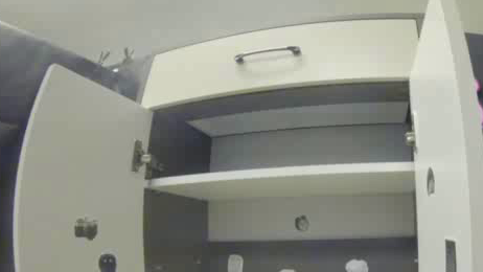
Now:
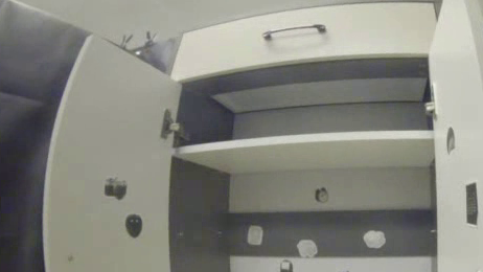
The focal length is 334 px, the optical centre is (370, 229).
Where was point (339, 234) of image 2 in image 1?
[320, 263]
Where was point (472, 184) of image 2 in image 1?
[450, 236]
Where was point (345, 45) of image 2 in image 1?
[321, 69]
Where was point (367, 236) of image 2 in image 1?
[349, 265]
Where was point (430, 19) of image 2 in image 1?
[410, 39]
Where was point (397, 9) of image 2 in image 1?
[376, 29]
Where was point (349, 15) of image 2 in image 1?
[326, 35]
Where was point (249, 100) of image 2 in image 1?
[225, 125]
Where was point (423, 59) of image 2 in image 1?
[403, 82]
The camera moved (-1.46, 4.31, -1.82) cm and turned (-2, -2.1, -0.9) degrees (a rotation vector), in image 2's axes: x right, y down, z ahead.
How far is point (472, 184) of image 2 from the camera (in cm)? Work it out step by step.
Match in image 1: (450, 236)
Lens distortion: too large to triangulate
Estimated depth ~ 28.1 cm
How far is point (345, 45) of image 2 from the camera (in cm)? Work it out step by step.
Match in image 1: (321, 69)
Lens distortion: too large to triangulate
Estimated depth ~ 47.8 cm
